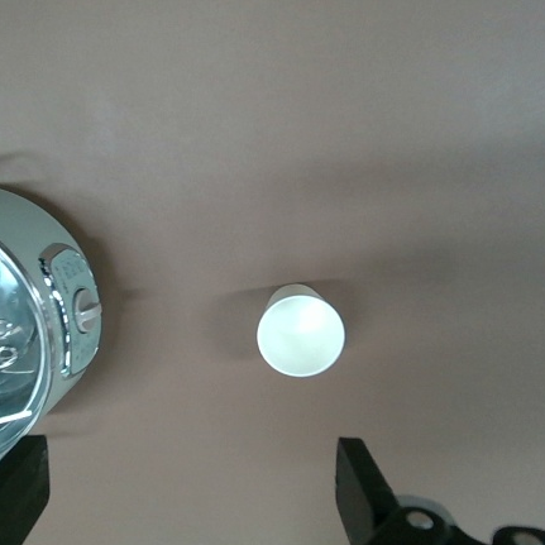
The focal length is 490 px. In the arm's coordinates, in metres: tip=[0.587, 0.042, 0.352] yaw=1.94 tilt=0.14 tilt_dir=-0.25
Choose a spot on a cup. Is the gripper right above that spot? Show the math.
Cup: pixel (301, 330)
Where the gripper would land: (240, 269)
Offset right in the image ~ 0.058 m
Offset up in the image ~ -0.042 m
Image right, in the arm's axes = (cos(yaw), sin(yaw)) = (cos(1.94), sin(1.94)) = (-0.361, 0.933)
Image up, in the arm's axes = (-sin(yaw), cos(yaw)) = (-0.933, -0.361)
Move = offset right * image right + offset up * image up = 0.058 * (-0.361, 0.933) + (-0.042) * (-0.933, -0.361) = (0.018, 0.069) m
Goal = tip + move = (0.587, 0.042) + (0.018, 0.069) = (0.605, 0.111) m
Distance to move = sqrt(0.018**2 + 0.069**2) = 0.071 m
Lined up (within 0.02 m)? 0.071 >= 0.02, so no
